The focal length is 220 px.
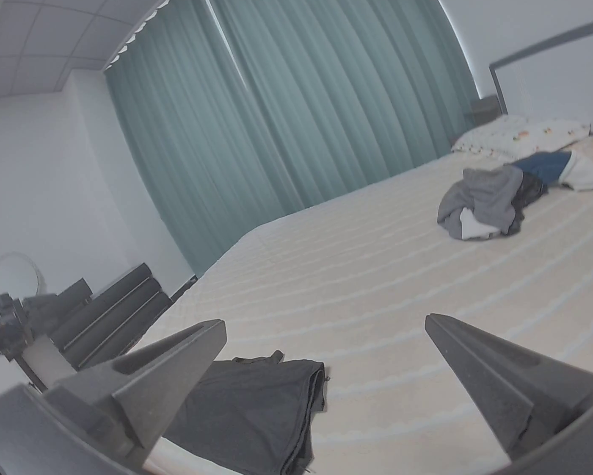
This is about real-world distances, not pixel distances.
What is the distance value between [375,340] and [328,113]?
159.5cm

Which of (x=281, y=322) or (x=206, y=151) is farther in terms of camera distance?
(x=206, y=151)

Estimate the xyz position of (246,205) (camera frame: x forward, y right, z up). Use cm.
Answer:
(202.9, -46.6, 29.3)

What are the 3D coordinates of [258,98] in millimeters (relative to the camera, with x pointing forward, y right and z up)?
(1571, -333, 1108)

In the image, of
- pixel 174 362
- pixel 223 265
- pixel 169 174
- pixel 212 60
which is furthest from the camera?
pixel 169 174

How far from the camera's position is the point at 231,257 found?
4.164ft

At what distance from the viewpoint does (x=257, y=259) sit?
1046 millimetres

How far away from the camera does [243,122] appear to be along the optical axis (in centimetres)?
168.7

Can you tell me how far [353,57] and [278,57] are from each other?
582mm

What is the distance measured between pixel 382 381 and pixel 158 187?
2668mm

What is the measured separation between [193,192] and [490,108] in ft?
8.684

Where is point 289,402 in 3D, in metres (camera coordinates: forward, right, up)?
(0.313, -0.017, -0.264)

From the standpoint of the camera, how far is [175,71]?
1607 mm

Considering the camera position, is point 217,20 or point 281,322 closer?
point 281,322

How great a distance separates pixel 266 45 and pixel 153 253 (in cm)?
228.5

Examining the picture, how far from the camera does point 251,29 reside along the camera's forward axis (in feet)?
4.271

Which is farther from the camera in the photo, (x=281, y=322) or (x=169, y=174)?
(x=169, y=174)

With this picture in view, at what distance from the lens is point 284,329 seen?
51.2 cm

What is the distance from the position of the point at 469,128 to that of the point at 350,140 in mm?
994

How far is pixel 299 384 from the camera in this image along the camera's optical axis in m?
0.335

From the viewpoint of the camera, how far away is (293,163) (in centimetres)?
174.2

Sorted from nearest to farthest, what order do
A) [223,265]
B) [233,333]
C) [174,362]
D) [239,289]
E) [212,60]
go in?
[174,362], [233,333], [239,289], [223,265], [212,60]

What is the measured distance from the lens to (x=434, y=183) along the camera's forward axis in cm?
85.1
